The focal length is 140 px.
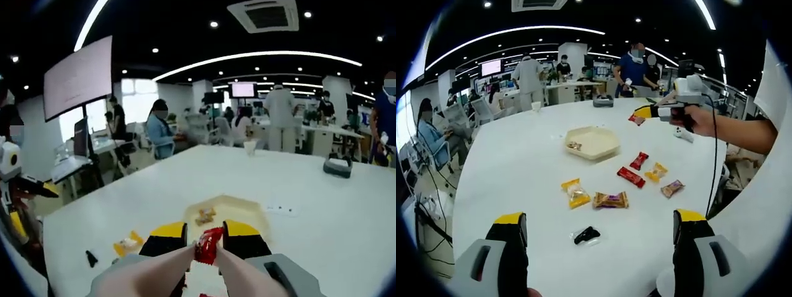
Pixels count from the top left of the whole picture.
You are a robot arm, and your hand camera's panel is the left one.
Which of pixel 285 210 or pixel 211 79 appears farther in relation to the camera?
pixel 211 79

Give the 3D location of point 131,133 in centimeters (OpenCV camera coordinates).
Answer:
(-118.2, -27.2, 232.9)

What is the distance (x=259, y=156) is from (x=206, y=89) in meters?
5.56

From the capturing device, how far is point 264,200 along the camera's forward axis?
1.266 ft

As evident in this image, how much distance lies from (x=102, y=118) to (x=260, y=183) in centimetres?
472.1

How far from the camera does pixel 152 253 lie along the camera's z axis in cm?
5.9

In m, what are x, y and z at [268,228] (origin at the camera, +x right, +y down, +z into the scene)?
(0.147, 0.168, 0.236)

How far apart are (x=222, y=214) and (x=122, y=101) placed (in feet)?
16.59

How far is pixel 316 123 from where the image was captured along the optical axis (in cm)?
207.7

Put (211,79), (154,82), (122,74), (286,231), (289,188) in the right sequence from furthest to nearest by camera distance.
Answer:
(211,79) > (154,82) > (122,74) > (289,188) > (286,231)

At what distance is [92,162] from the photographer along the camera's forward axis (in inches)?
24.31

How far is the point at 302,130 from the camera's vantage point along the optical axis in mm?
2084

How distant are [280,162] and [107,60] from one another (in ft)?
3.39

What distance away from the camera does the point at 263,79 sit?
513.8cm

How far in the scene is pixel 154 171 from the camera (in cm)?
70.0

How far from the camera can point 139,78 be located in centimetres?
462.1

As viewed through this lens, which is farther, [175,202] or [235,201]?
[175,202]
